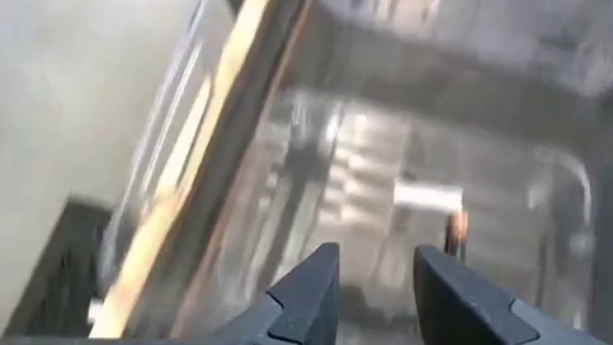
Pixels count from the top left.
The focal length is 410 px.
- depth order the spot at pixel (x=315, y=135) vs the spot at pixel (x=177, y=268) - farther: the spot at pixel (x=315, y=135)
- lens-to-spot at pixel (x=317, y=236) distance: 26.7 cm
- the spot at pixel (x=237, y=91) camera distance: 28.3 cm
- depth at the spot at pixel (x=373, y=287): 25.5 cm
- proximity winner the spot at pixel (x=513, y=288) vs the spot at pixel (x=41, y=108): the spot at pixel (x=513, y=288)
